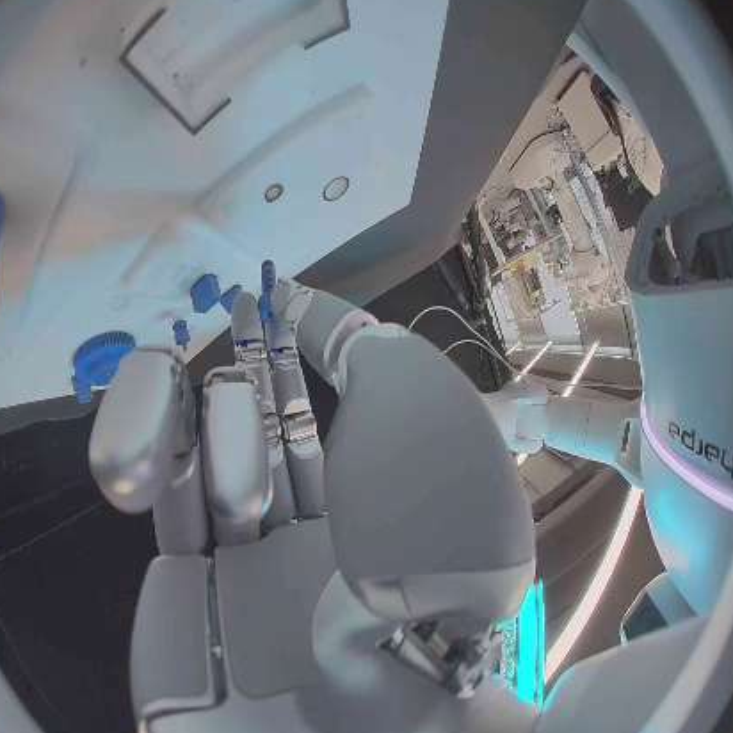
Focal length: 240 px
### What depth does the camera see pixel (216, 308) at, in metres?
Roughly 0.212 metres from the viewpoint.

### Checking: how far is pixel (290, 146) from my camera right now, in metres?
It's roughly 0.110 metres from the lens.

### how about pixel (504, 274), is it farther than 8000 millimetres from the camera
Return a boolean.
false

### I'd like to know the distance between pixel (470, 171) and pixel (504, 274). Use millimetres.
Close to 3604 millimetres.

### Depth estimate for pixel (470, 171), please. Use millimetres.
Roughly 260 millimetres.

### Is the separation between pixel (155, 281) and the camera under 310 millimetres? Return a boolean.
true

